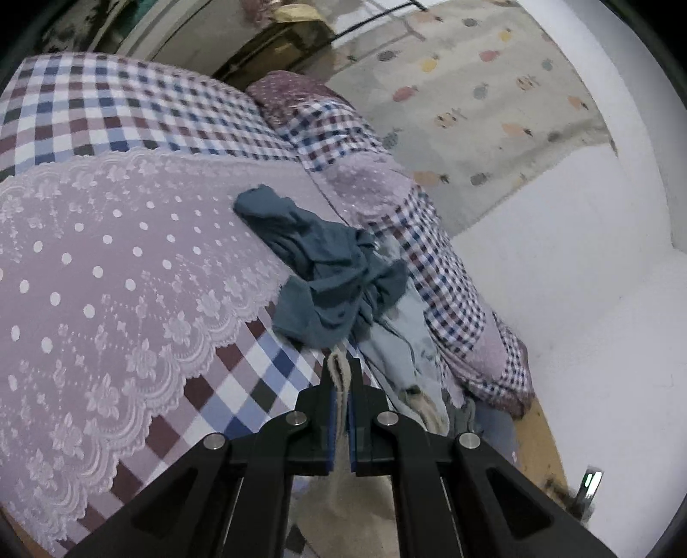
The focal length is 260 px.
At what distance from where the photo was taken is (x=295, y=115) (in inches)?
25.83

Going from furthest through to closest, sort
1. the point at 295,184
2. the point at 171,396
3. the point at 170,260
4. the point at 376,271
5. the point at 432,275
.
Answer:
the point at 432,275, the point at 295,184, the point at 376,271, the point at 170,260, the point at 171,396

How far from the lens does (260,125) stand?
0.583 m

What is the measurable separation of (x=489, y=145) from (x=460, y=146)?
0.167m

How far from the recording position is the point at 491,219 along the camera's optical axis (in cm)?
116.8

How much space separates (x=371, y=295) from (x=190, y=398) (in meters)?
0.343

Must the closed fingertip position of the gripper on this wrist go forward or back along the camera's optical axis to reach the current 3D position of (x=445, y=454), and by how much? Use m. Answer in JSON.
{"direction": "back", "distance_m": 0.065}

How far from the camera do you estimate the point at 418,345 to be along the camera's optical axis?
1.691 ft

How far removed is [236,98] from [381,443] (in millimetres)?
788

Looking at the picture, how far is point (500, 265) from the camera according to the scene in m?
1.262

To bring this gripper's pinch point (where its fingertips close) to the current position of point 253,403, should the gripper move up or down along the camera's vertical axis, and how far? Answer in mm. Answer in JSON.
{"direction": "down", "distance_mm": 56}

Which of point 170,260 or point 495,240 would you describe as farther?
point 495,240

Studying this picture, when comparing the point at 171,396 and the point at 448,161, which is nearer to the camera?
the point at 171,396

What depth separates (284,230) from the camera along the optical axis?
37.4 cm

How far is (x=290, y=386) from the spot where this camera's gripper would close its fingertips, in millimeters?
144

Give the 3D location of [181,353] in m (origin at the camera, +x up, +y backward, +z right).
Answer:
(-0.042, -0.172, -0.119)

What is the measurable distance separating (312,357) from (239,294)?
0.395ft

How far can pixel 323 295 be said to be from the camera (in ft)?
1.226

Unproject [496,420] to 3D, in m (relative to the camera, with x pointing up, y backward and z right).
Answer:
(-0.600, -1.031, 0.773)

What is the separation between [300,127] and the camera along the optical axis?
2.229 feet

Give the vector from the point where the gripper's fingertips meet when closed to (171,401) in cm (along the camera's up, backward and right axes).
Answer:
(-3.8, -1.7, -11.6)

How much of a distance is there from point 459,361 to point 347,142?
932 millimetres

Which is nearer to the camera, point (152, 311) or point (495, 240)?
point (152, 311)

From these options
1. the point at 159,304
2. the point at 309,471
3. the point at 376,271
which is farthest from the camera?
the point at 376,271

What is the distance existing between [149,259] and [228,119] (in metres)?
0.451

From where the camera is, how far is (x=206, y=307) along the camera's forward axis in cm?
21.2

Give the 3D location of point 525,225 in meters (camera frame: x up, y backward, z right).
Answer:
(0.392, -1.136, 1.012)
